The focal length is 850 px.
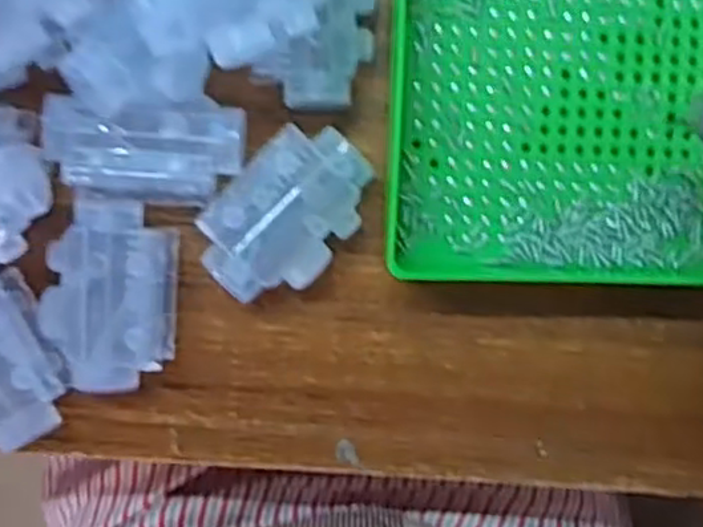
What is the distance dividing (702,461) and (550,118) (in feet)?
0.516

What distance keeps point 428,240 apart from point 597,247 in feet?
0.217

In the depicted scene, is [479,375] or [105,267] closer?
[105,267]

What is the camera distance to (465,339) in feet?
1.138

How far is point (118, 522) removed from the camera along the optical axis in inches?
17.97

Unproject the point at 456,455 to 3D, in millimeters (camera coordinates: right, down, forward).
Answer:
(43, 80, 349)

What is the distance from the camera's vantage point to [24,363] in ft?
1.015

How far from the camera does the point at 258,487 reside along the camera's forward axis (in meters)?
0.465

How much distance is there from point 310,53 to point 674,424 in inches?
8.32

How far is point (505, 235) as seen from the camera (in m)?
0.330

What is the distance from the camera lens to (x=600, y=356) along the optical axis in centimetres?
35.1

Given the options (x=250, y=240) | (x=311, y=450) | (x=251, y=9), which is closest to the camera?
(x=251, y=9)

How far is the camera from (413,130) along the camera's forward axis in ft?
1.075

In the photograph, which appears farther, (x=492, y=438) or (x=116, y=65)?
(x=492, y=438)

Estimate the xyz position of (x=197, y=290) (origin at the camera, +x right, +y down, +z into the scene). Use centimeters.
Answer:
(-6.0, 1.0, 33.6)

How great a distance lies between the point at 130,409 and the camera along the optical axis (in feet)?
1.117

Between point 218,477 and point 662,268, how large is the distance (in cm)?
26.6

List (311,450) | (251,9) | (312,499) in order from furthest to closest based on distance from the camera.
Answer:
(312,499) → (311,450) → (251,9)

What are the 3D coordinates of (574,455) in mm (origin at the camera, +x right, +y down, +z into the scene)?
(93, 81, 353)

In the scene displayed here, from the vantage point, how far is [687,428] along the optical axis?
1.156 feet

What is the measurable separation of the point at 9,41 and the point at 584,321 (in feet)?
0.778

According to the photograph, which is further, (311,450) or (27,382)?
(311,450)

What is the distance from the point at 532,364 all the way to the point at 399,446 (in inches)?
2.53
